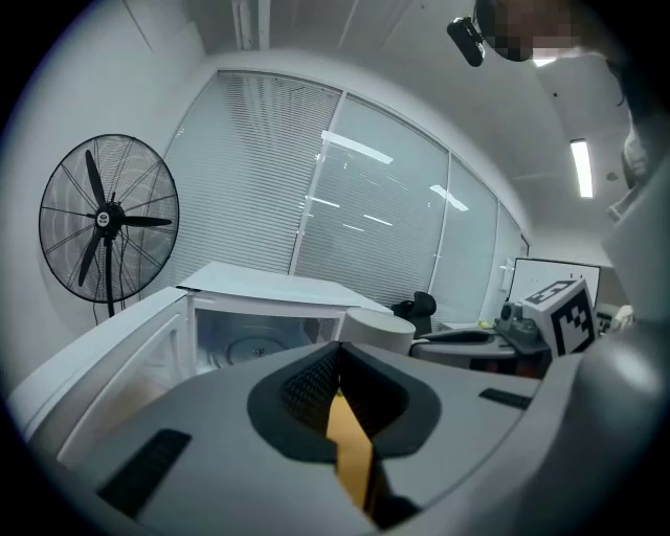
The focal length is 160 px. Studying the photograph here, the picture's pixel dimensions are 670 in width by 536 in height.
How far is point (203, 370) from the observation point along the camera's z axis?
9.68 inches

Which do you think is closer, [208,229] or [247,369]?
[247,369]

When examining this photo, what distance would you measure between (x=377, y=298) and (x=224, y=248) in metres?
1.027

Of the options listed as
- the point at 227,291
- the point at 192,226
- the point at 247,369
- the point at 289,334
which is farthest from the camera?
the point at 192,226

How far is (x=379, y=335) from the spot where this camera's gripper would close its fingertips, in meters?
0.039

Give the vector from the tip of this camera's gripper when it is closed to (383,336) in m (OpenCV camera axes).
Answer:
(0.034, 0.009, 0.023)

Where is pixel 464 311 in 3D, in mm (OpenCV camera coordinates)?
(1382, 477, 1405)

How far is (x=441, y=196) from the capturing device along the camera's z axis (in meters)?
1.157

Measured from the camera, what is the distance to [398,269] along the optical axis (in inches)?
43.37

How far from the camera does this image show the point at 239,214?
2.613ft

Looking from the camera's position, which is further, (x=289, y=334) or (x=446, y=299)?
(x=446, y=299)

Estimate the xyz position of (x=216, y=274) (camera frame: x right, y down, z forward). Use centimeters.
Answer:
(-25.5, 1.6, 28.9)

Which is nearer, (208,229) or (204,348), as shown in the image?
(204,348)

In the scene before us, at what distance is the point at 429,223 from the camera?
3.751 feet

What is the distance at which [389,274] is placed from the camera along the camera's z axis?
1.088 metres

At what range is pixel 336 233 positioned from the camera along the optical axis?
0.956 metres

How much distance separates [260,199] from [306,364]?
0.967 meters

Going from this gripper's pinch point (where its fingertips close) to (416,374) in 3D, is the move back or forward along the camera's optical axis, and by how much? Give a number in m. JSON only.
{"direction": "back", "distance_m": 0.052}

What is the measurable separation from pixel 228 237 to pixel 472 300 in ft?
7.557

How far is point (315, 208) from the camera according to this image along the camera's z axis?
0.905 m

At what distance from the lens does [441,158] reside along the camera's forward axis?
1131mm

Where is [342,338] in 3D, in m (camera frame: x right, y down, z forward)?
(0.007, 0.074, 0.155)

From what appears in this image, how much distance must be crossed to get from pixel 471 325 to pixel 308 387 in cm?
220.5

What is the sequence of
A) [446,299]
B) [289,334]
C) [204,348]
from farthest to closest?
[446,299] → [289,334] → [204,348]

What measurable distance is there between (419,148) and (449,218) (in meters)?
0.665

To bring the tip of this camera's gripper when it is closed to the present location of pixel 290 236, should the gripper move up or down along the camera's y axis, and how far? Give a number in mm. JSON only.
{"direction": "up", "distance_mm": 237}

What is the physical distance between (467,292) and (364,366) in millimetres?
1904
